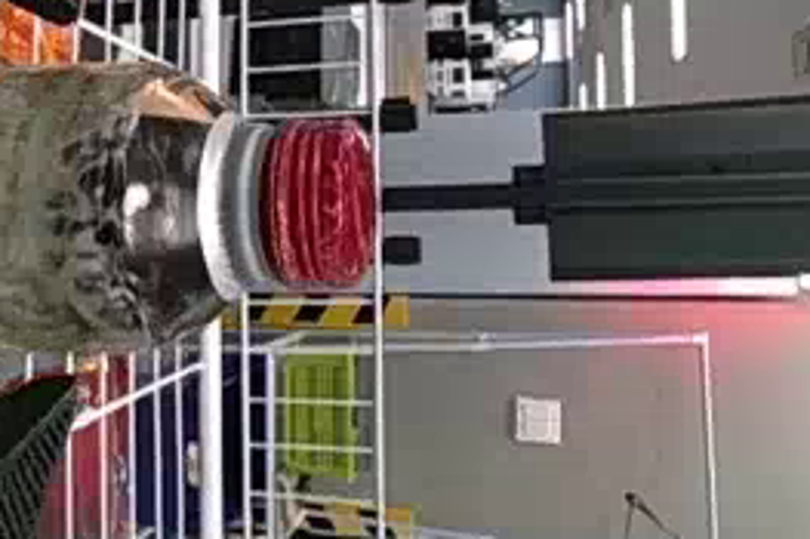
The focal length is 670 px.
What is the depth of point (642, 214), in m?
1.204
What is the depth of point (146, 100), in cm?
13.3
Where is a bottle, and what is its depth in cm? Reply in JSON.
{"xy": [47, 207], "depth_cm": 12.5}
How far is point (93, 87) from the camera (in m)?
0.137
